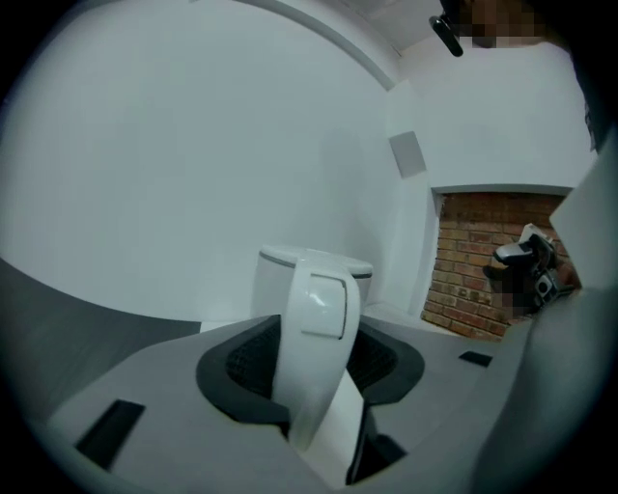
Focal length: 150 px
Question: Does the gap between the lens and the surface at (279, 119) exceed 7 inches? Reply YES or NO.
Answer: YES

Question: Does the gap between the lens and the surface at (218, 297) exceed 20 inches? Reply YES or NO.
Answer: NO

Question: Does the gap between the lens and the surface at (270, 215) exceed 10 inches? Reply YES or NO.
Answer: YES

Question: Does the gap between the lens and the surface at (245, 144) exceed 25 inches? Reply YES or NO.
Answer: NO

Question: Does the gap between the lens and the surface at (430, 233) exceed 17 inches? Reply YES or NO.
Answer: YES

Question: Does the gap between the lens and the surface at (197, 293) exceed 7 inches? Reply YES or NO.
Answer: YES

